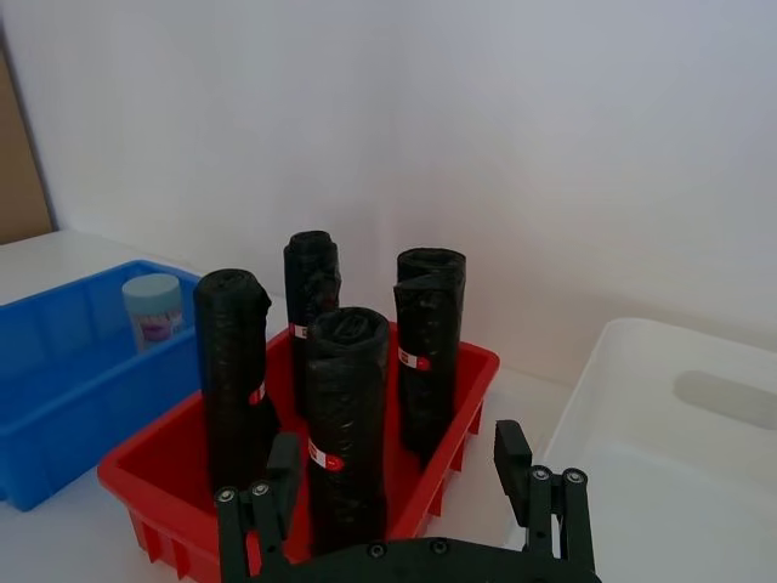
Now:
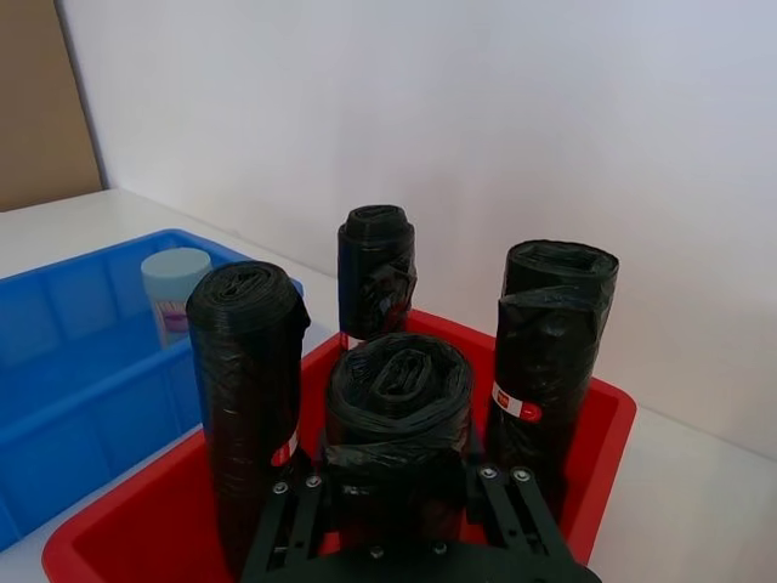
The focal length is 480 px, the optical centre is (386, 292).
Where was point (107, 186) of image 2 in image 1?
[57, 228]
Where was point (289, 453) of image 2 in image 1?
[260, 397]
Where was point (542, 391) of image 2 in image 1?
[427, 347]
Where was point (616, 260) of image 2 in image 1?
[463, 257]
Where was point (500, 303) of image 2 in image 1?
[394, 289]
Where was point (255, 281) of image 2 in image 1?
[235, 279]
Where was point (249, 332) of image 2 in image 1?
[235, 309]
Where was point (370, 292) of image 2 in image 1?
[309, 290]
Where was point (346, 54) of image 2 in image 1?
[280, 116]
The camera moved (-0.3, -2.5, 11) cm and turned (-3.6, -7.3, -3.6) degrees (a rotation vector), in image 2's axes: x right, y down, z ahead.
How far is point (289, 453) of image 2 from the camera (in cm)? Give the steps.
Same point in image 1: (260, 397)
Lens distortion: small
Corrected for the turn = (260, 397) rotated by (3.6, 7.3, 3.6) degrees = (319, 358)
Shift in y = 358 − 453 = -95 px
Pixels from centre = 358 − 292 = 66 px
Depth = (focal length × move down − pixels from centre × move ahead) / shift = (480 × (-2.5) − 66 × 11) / (-95) = (-1200 − 726) / (-95) = -1926 / (-95) = 20.3 cm
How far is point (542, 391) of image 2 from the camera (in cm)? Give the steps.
Same point in image 1: (427, 347)
Lens distortion: small
Corrected for the turn = (427, 347) rotated by (3.6, 7.3, 3.6) degrees = (487, 322)
Shift in y = 322 − 391 = -69 px
Pixels from centre = 322 − 292 = 30 px
Depth = (focal length × move down − pixels from centre × move ahead) / shift = (480 × (-2.5) − 30 × 11) / (-69) = (-1200 − 330) / (-69) = -1530 / (-69) = 22.2 cm
